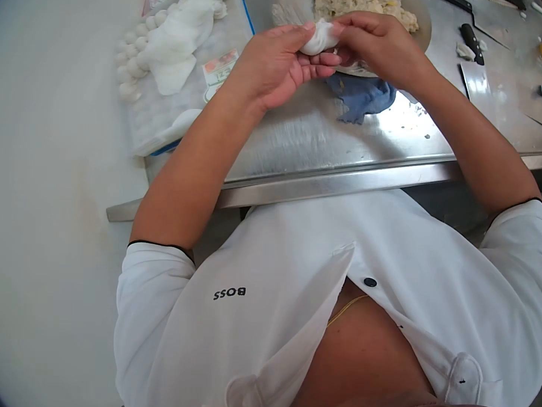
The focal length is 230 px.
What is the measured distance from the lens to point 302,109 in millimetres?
415

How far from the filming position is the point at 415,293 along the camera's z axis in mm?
142

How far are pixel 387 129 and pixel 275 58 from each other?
299mm

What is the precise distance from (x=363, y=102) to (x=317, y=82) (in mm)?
96

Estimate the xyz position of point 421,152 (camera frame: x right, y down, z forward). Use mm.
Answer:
(303, -103, 385)

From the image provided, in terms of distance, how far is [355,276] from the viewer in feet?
0.571

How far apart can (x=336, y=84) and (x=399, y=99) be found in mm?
137

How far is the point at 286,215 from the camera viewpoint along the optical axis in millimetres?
279

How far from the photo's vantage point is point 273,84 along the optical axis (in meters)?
0.215

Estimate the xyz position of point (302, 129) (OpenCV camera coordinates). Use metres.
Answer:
(0.060, -0.142, 0.423)

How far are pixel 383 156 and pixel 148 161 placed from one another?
20.87 inches

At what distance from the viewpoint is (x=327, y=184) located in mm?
283

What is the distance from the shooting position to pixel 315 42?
0.699 feet

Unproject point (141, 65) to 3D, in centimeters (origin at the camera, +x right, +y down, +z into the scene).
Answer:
(-26.5, -26.9, 34.3)

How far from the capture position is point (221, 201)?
1.090 feet

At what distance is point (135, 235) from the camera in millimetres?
260

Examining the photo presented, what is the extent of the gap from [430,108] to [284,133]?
278 mm
